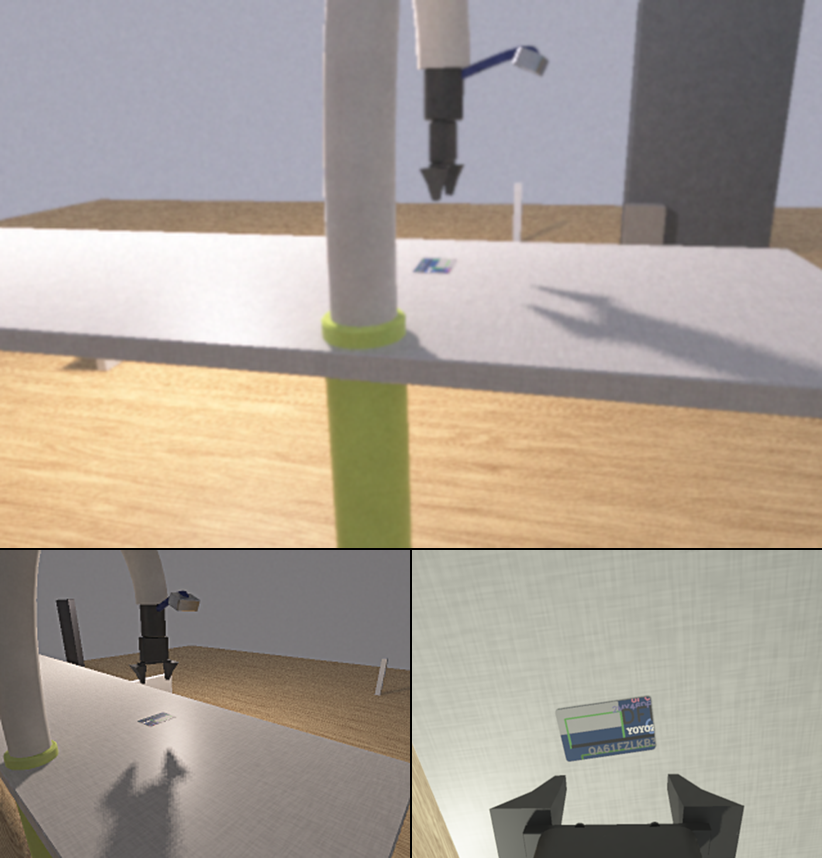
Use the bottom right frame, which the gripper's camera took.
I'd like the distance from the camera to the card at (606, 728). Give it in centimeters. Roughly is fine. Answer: About 30 centimeters from the camera.
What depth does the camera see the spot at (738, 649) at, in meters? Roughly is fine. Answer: Looks like 0.28 meters.
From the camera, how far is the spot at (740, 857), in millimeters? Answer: Somewhere near 362 millimeters.
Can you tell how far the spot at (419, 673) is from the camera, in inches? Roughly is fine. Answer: Roughly 11 inches.
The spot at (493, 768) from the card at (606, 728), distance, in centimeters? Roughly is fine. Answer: ~12 centimeters
